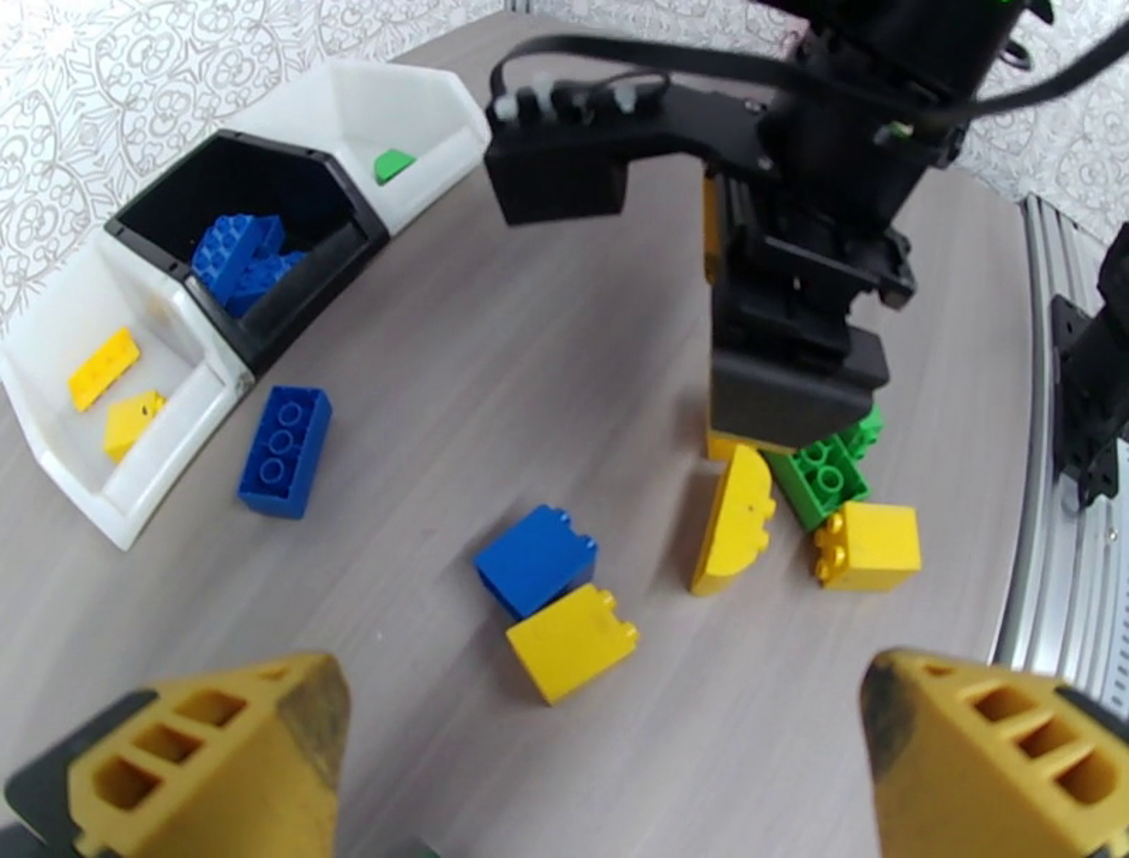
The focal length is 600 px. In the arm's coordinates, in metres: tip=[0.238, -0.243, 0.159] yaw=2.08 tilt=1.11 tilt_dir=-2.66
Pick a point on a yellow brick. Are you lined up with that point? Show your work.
Yellow brick: at (573, 638)
Where the gripper would land if lowered vertically: (576, 749)
Error right in the image ~ -0.002 m
Error up in the image ~ 0.042 m
Image right, in the arm's axes = (cos(yaw), sin(yaw)) = (cos(2.08), sin(2.08)) = (-0.487, 0.873)
Image up, in the arm's axes = (-sin(yaw), cos(yaw)) = (-0.873, -0.487)
Move = error right * image right + error up * image up = -0.002 * (-0.487, 0.873) + 0.042 * (-0.873, -0.487) = (-0.036, -0.022) m
New position = tip + move = (0.238, -0.243) + (-0.036, -0.022) = (0.202, -0.265) m
Distance to move = sqrt((-0.036)**2 + (-0.022)**2) = 0.042 m
Lined up (within 0.02 m)? 0.042 >= 0.02, so no
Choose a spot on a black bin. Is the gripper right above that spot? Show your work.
Black bin: at (237, 174)
Where the gripper would land if lowered vertically: (576, 749)
Error right in the image ~ -0.251 m
Error up in the image ~ 0.328 m
Image right, in the arm's axes = (cos(yaw), sin(yaw)) = (cos(2.08), sin(2.08)) = (-0.487, 0.873)
Image up, in the arm's axes = (-sin(yaw), cos(yaw)) = (-0.873, -0.487)
Move = error right * image right + error up * image up = -0.251 * (-0.487, 0.873) + 0.328 * (-0.873, -0.487) = (-0.164, -0.379) m
New position = tip + move = (0.238, -0.243) + (-0.164, -0.379) = (0.074, -0.622) m
Distance to move = sqrt((-0.164)**2 + (-0.379)**2) = 0.413 m
Lined up (within 0.02 m)? 0.413 >= 0.02, so no
